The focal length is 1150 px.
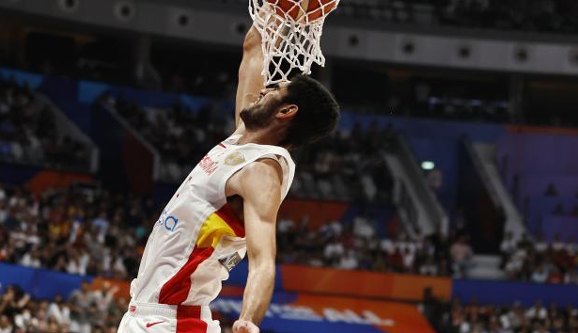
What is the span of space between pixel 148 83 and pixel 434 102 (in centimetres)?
851

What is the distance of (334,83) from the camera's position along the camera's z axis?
3414cm

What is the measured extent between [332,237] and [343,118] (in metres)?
5.23

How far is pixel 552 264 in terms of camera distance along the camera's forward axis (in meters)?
28.3

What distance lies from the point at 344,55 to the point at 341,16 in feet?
3.65

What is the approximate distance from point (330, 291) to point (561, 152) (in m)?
9.98

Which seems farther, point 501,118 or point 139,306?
point 501,118

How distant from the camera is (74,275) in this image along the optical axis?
845 inches

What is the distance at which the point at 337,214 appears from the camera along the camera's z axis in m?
29.4

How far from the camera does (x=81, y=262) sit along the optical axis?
22276 mm

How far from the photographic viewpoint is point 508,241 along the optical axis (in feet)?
96.9

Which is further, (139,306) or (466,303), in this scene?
(466,303)

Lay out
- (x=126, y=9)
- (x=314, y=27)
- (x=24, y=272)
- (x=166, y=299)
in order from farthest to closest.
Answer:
1. (x=126, y=9)
2. (x=24, y=272)
3. (x=314, y=27)
4. (x=166, y=299)

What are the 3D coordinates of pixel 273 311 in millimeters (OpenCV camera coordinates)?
(-323, 3135, 24847)

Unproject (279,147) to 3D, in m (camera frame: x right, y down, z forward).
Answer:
(-0.04, -0.08, 4.70)

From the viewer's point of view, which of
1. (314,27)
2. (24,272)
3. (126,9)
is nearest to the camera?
(314,27)

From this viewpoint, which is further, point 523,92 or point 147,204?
point 523,92

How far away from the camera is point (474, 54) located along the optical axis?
32.5 metres

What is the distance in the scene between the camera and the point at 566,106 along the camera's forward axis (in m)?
35.7

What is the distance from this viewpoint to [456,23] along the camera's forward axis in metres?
33.0

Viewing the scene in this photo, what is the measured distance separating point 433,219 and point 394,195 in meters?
1.62

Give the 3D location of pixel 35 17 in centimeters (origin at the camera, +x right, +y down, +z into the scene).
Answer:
(-651, -382, 2969)

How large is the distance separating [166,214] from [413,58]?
28283mm
